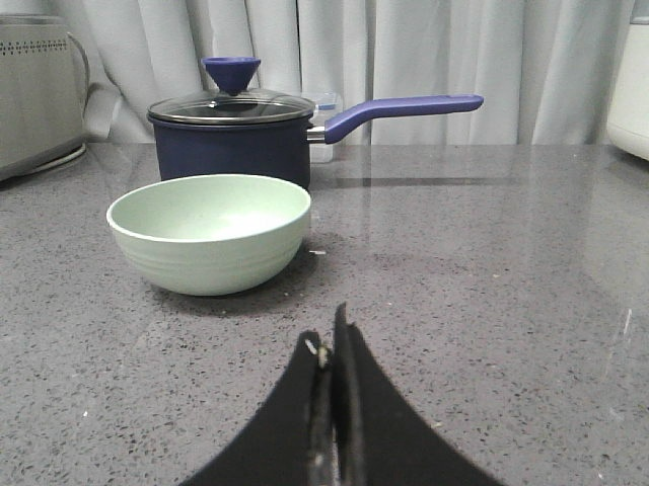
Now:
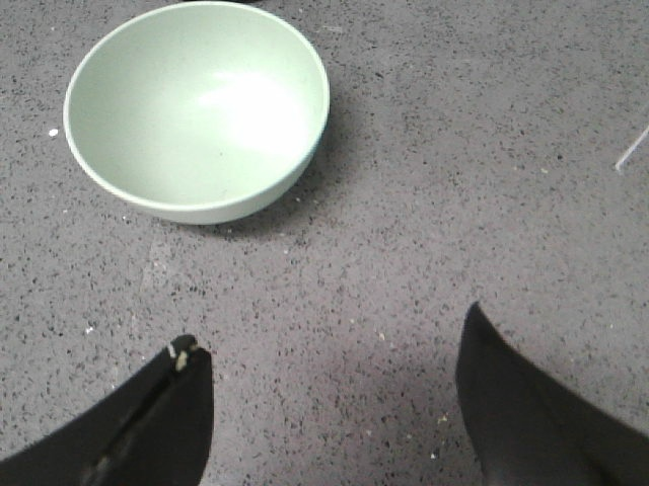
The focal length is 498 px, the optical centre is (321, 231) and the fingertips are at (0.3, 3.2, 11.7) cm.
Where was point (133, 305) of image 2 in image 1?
[123, 358]
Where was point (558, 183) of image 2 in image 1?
[509, 282]
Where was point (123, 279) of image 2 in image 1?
[118, 343]
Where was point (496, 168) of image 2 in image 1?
[455, 276]
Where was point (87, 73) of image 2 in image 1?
[126, 201]
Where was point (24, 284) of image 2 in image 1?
[22, 348]
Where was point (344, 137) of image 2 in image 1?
[326, 264]
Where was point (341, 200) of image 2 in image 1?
[324, 294]
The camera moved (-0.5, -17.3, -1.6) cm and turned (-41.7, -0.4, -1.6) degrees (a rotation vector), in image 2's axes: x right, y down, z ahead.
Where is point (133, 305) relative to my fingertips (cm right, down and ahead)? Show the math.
In image 1: (123, 358)
Lens distortion: small
Without the rotation = (123, 358) rotated by (41.7, 0.4, 1.6) degrees = (110, -33)
Shift in y = -33 − 305 = -338 px
Pixels from centre = -33 − 231 = -264 px
Depth = (focal length × move down − pixels from centre × move ahead) ÷ shift = (498 × (-17.3) − (-264) × (-1.6)) ÷ (-338) = (-8615.4 − 422.4) ÷ (-338) = -9037.8 ÷ (-338) = 26.7 cm
Right of the camera = (x − centre x) × depth ÷ focal length = (133 − 321) × 26.7 ÷ 498 = -10.1 cm
Down from the camera = (y − centre y) × depth ÷ focal length = (305 − 231) × 26.7 ÷ 498 = 4.0 cm
Offset = (right, down, depth) − fingertips = (-10.1, 4.0, 26.7) − (0.3, 3.2, 11.7) = (-10.4, 0.8, 15.0) cm
Between the fingers? no
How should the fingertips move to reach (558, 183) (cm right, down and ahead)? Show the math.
In image 1: (509, 282)
Lens distortion: small
Without the rotation = (509, 282) rotated by (41.7, 0.4, 1.6) degrees = (560, -122)
Shift in y = -122 − 183 = -305 px
Pixels from centre = -122 − 231 = -353 px
Depth = (focal length × move down − pixels from centre × move ahead) ÷ shift = (498 × (-17.3) − (-353) × (-1.6)) ÷ (-305) = (-8615.4 − 564.8) ÷ (-305) = -9180.2 ÷ (-305) = 30.1 cm
Right of the camera ≈ 14.2 cm
Down from the camera ≈ -2.8 cm
Offset = (right, down, depth) − fingertips = (14.2, -2.8, 30.1) − (0.3, 3.2, 11.7) = (13.9, -6.0, 18.4) cm
Between the fingers? no
